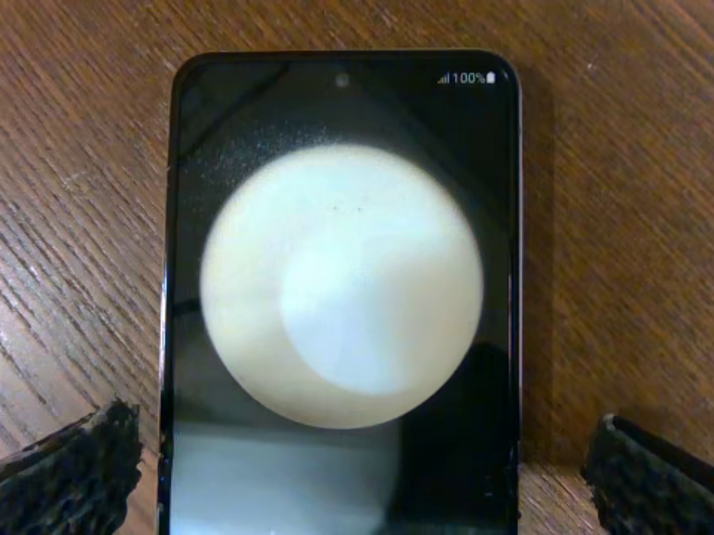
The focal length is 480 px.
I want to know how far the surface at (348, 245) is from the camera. around 9.6 centimeters
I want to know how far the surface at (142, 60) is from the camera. around 11.3 centimeters
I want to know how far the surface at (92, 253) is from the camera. around 11.0 centimeters
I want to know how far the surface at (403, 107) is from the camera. around 9.9 centimeters
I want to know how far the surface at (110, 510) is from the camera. around 8.7 centimeters
